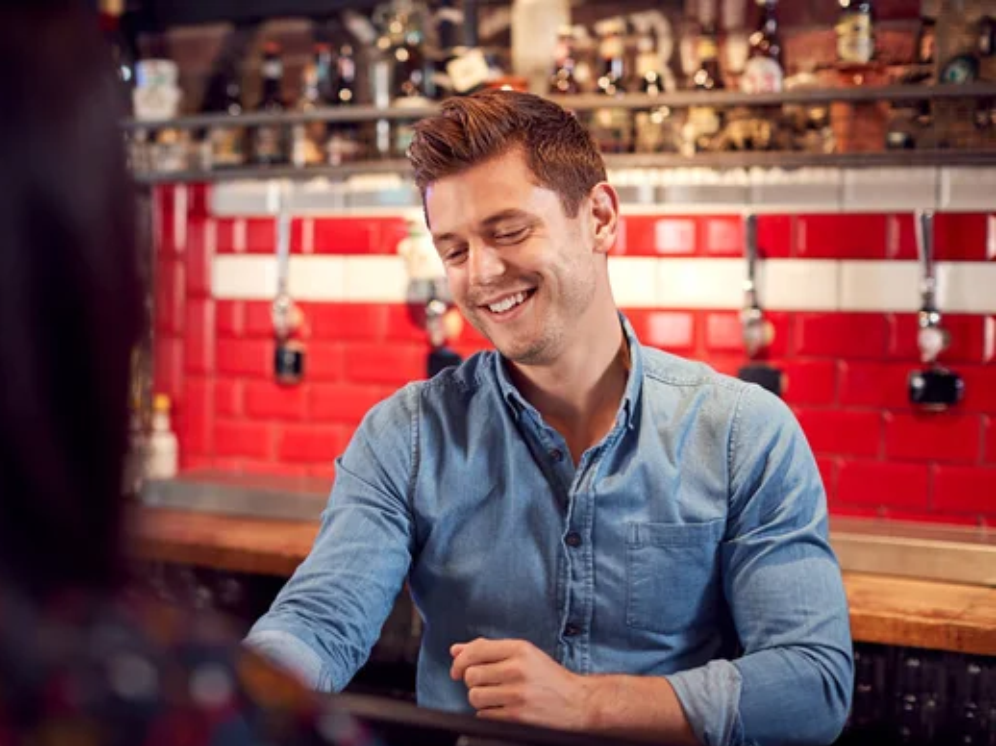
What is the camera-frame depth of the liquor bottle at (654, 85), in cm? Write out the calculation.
Edges: (652, 29), (650, 150)
Actual size across the line of sight ≈ 31.9 cm
Size in the image = √((652 − 650)² + (150 − 29)²) = 121 px
Focal length ≈ 1240 px
Depth = focal length × actual size ÷ size in the image = 1240 × 31.9 ÷ 121 = 326.9 cm
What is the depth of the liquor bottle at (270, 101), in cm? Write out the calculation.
Edges: (270, 41), (270, 164)
Actual size across the line of sight ≈ 37.7 cm
Size in the image = 164 − 41 = 123 px
Depth = focal length × actual size ÷ size in the image = 1240 × 37.7 ÷ 123 = 380.1 cm
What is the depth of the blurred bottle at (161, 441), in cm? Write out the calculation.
Edges: (161, 393), (161, 479)
Actual size across the line of sight ≈ 27.4 cm
Size in the image = 479 − 393 = 86 px
Depth = focal length × actual size ÷ size in the image = 1240 × 27.4 ÷ 86 = 395.1 cm
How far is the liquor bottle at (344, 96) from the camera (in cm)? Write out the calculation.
Edges: (342, 43), (342, 162)
Actual size across the line of sight ≈ 36.0 cm
Size in the image = 162 − 43 = 119 px
Depth = focal length × actual size ÷ size in the image = 1240 × 36.0 ÷ 119 = 375.1 cm
